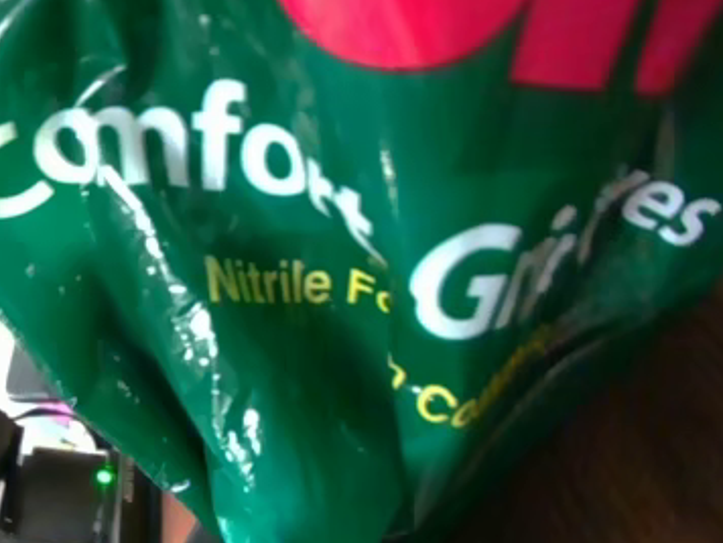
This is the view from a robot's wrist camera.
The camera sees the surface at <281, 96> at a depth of 6.5 cm.
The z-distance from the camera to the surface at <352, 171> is 6.7 cm.
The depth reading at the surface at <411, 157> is 6.4 cm.
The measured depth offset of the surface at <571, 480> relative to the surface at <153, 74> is 5.6 cm.
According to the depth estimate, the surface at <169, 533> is 36.5 cm from the camera.
